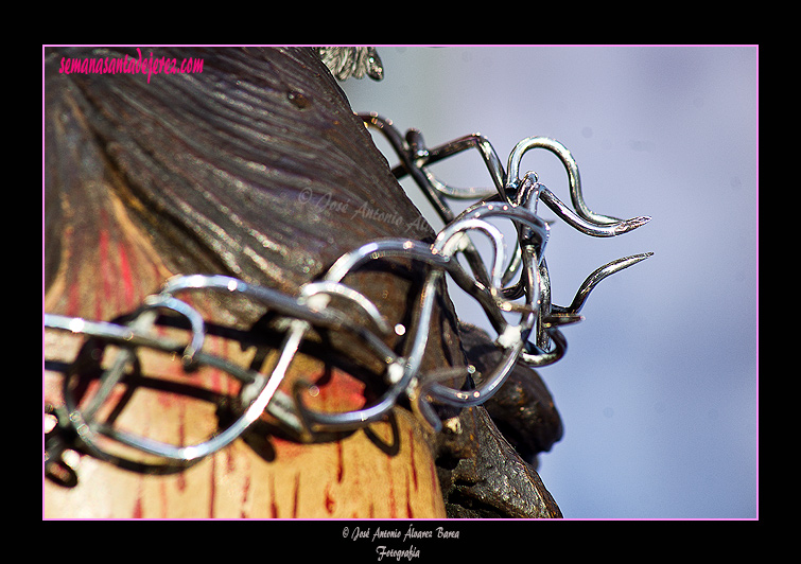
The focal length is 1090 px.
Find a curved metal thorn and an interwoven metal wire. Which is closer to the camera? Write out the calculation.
Curved metal thorn: pixel (601, 277), depth ≈ 29.9 cm
Interwoven metal wire: pixel (342, 304), depth ≈ 23.7 cm
Depths: 23.7 < 29.9
Answer: interwoven metal wire
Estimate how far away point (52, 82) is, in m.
0.245
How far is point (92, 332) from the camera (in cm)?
21.5
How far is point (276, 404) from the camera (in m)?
0.227
